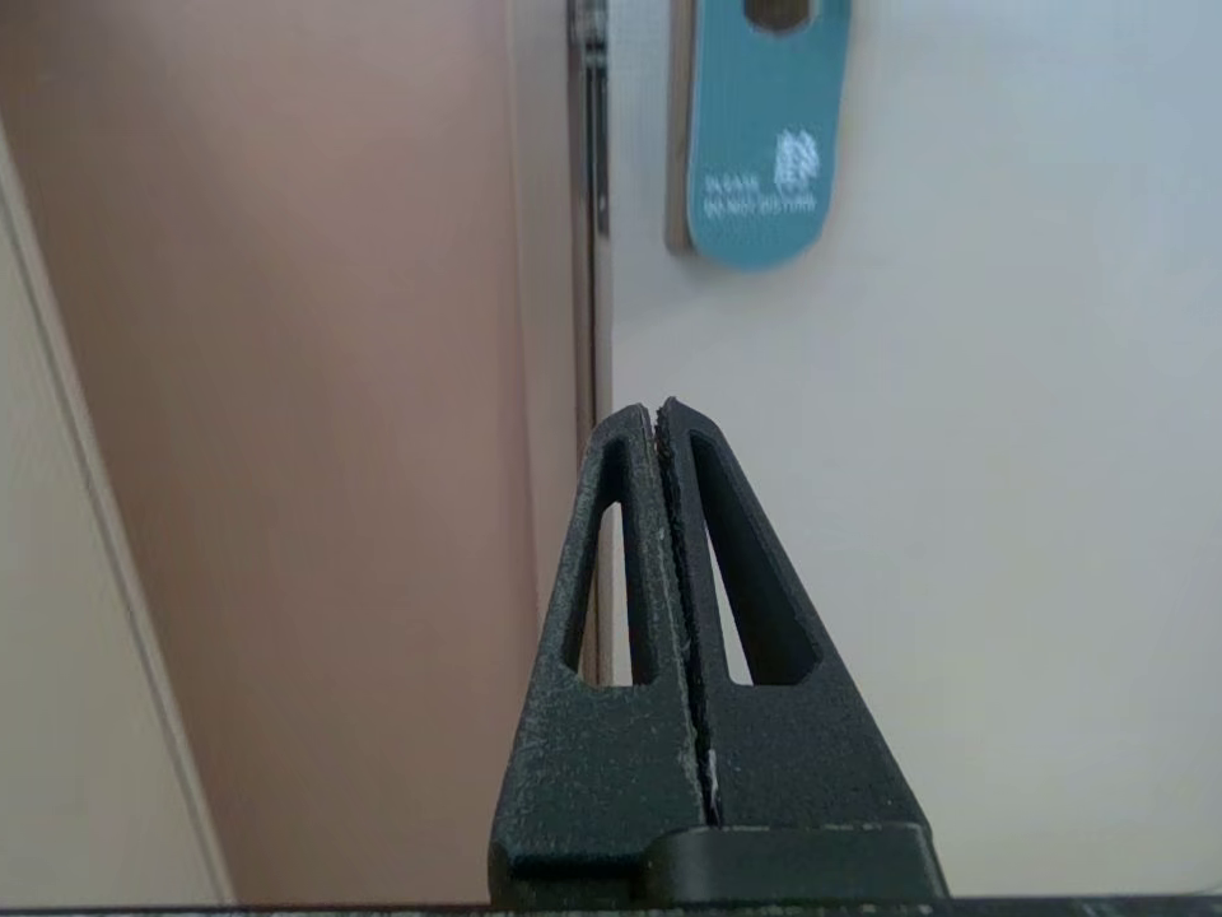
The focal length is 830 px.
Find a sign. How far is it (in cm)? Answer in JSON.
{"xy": [761, 140], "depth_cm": 42.1}
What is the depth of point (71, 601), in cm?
38.5
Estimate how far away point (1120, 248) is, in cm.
57.7
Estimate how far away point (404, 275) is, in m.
0.521
